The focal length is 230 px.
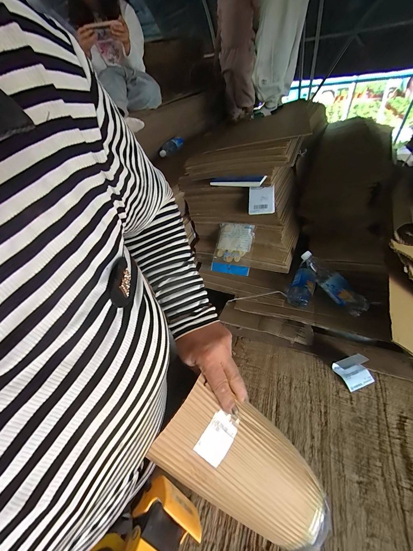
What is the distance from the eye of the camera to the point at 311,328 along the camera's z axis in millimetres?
713

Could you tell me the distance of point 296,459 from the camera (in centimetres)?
35.3

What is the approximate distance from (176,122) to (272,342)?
1275 mm

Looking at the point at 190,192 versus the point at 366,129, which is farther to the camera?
the point at 366,129

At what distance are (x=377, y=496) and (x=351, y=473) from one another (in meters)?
0.046

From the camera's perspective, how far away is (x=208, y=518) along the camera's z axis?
0.425m

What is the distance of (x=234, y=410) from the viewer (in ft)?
0.990

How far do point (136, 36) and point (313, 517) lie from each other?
5.774 ft

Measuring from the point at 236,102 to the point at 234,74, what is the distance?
0.151m

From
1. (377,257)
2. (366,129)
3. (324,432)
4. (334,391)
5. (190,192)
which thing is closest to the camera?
(324,432)

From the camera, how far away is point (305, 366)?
62.7cm

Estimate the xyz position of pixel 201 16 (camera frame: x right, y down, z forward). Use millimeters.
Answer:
(-37, -2011, 1763)

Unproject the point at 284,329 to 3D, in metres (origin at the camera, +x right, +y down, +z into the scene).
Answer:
(0.247, 0.172, 0.717)

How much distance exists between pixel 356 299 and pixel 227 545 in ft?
2.065

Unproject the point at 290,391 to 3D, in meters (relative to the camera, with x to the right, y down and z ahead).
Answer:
(0.218, 0.300, 0.587)

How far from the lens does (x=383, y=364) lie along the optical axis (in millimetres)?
627

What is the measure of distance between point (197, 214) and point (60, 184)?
727 millimetres

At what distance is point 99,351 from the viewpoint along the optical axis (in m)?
0.156

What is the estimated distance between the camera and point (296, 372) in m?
0.619

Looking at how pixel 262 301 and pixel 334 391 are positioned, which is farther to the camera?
pixel 262 301

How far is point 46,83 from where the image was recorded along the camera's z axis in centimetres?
12.6

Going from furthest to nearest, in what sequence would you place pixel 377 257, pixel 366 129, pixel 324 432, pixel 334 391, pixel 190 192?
pixel 366 129 → pixel 190 192 → pixel 377 257 → pixel 334 391 → pixel 324 432

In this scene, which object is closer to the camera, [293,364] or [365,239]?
[293,364]
